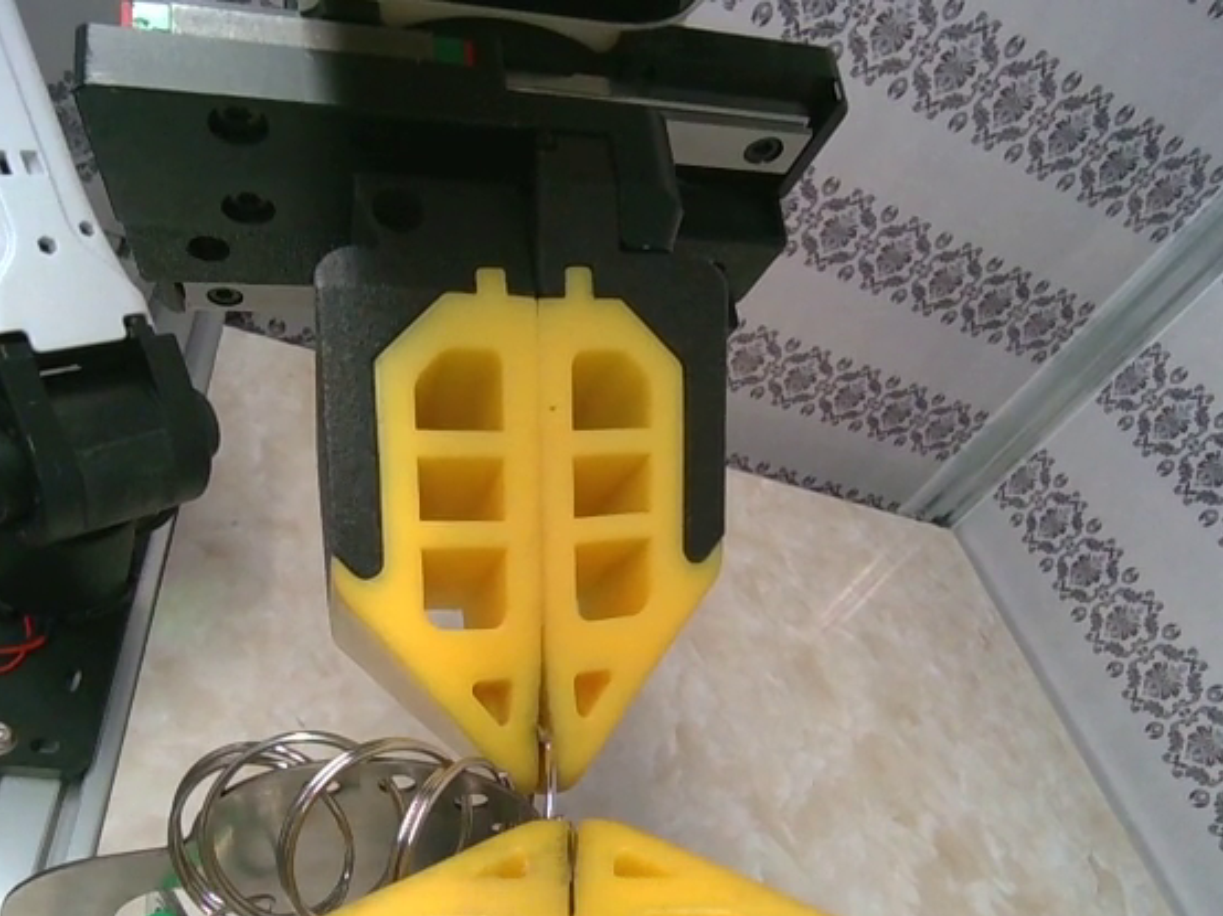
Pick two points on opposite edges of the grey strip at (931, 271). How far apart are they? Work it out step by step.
Actual size ~ 6.8 cm
Edge pixels: (913, 309), (950, 234)
Size in pixels = sqrt((950 - 913)**2 + (309 - 234)**2) = 84 px
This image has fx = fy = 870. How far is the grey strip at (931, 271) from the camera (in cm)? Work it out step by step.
Depth = focal length * actual size / size in pixels = 870 * 6.8 / 84 = 70.4 cm
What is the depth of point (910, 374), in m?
0.814
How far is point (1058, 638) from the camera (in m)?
0.796
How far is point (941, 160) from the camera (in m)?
0.655
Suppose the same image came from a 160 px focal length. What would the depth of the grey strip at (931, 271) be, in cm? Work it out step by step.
Depth = focal length * actual size / size in pixels = 160 * 6.8 / 84 = 13.0 cm
